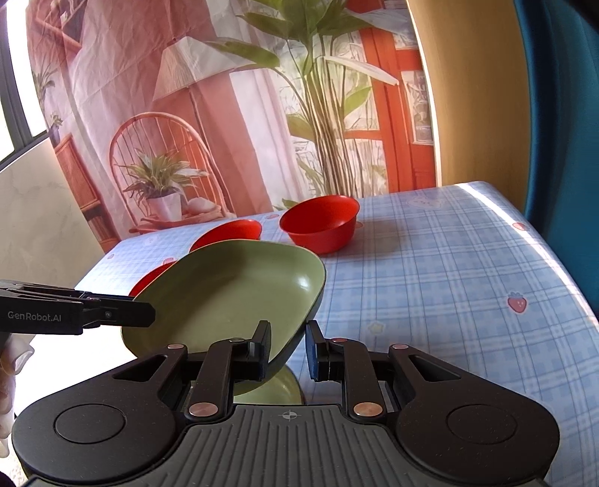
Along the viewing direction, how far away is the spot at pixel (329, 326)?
Around 11.0 in.
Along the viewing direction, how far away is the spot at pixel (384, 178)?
Around 21.8 in.
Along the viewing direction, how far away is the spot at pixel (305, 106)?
Around 20.1 in.
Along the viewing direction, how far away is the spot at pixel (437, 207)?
Around 16.5 in.
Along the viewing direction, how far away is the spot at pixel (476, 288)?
Around 9.9 in.
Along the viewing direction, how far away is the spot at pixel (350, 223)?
Around 14.1 in.
